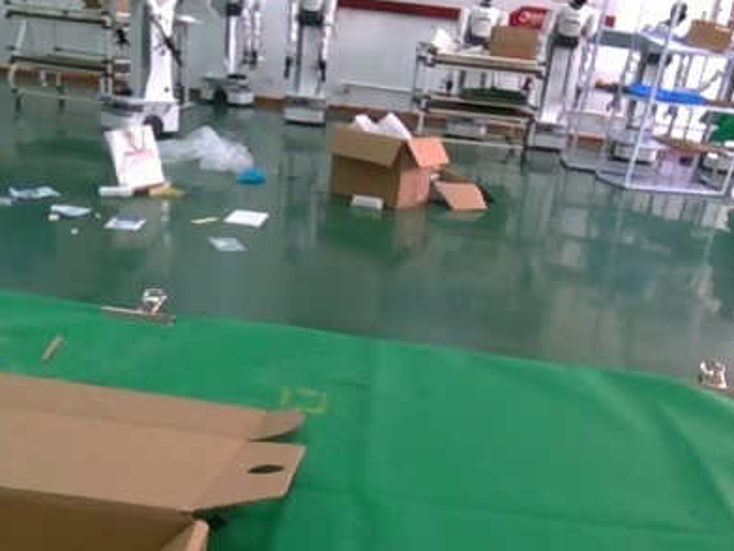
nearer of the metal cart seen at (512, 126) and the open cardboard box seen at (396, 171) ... the open cardboard box
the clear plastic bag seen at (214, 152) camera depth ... 451.8 centimetres
